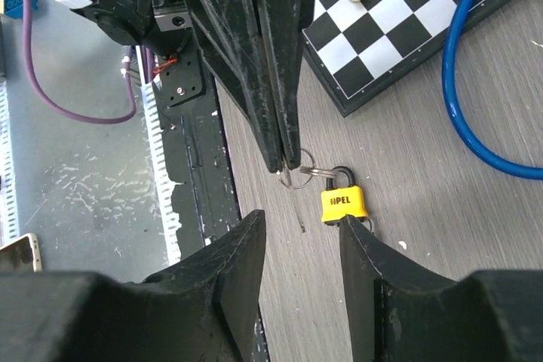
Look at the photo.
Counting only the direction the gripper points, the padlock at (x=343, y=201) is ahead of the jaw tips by 12.7 centimeters.
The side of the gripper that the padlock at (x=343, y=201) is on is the right.
